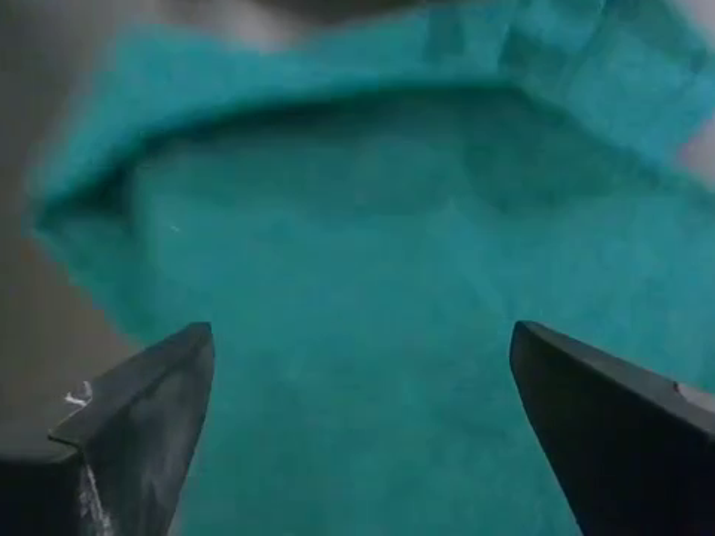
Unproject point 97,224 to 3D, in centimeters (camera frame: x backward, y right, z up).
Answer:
(-19.4, -10.8, 1.8)

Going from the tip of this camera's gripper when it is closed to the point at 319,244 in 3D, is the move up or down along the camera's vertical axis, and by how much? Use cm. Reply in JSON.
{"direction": "up", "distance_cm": 2.7}

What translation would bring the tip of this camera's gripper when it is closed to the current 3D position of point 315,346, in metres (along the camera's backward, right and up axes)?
(-0.064, -0.019, -0.010)

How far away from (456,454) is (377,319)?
0.171 ft

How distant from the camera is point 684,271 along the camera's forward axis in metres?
0.181

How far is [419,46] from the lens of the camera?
0.214 m

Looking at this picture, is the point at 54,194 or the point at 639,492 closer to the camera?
the point at 639,492

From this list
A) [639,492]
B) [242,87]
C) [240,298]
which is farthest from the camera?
[242,87]

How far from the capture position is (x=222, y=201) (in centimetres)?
19.3

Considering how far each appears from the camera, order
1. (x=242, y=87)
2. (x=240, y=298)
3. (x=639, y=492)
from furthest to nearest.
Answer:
(x=242, y=87), (x=240, y=298), (x=639, y=492)

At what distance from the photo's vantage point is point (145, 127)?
20.3 centimetres

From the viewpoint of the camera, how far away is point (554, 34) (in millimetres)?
215

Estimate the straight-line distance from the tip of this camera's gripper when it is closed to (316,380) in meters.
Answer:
0.066

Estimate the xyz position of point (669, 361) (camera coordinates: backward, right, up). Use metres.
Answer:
(-0.170, 0.106, -0.032)

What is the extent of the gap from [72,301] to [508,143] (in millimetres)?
187

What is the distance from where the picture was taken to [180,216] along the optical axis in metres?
0.191

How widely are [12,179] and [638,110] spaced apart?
0.885 feet

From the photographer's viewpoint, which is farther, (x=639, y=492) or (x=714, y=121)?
(x=714, y=121)

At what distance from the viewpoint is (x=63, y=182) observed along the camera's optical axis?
19.9 cm

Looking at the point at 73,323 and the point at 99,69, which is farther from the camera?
the point at 99,69

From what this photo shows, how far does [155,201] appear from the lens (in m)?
0.194

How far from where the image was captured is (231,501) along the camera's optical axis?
6.18 inches

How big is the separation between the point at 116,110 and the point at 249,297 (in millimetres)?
108

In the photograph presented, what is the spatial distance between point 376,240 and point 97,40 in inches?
6.93

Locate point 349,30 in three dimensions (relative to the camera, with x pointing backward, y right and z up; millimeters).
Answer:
(-222, -4, 109)

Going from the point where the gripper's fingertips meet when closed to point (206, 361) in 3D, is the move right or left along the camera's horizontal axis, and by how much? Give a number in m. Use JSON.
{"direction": "left", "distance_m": 0.036}
